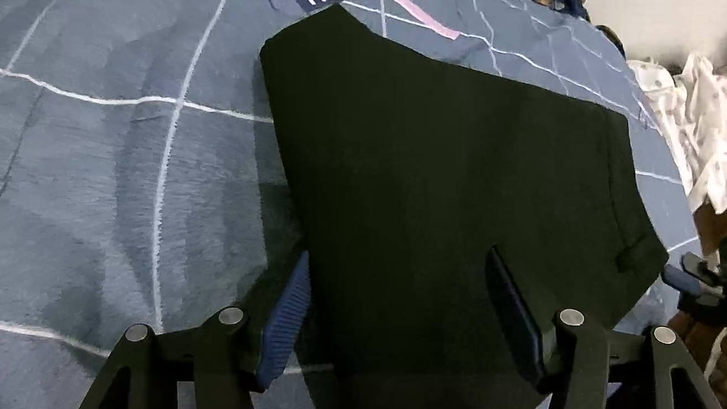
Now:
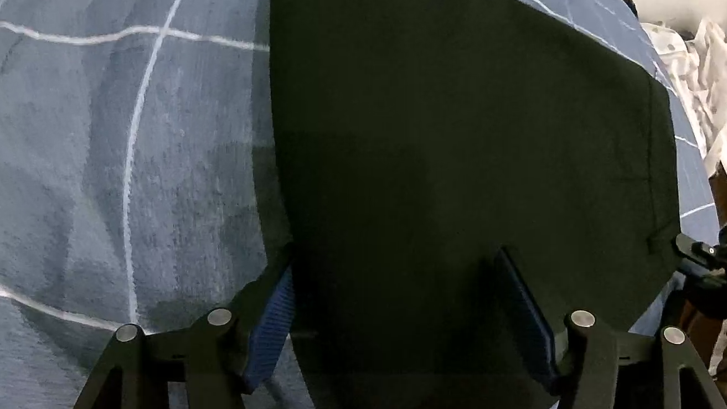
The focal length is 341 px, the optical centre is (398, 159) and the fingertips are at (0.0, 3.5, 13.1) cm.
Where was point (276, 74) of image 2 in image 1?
[281, 142]
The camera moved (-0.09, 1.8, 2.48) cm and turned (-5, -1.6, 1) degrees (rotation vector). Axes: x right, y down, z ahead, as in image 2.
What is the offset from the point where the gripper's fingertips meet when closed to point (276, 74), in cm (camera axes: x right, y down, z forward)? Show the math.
Same point in image 1: (281, 142)
Lens distortion: too large to triangulate
Estimated depth: about 12.0 cm
Right of the camera: about -4.6 cm
Down from the camera: about -3.2 cm
From the fingertips = (right, down, depth) - fingertips = (-4.6, -3.2, 12.0) - (0.0, 3.5, 13.1) = (-4.6, -6.7, -1.1) cm
Between the fingers? no
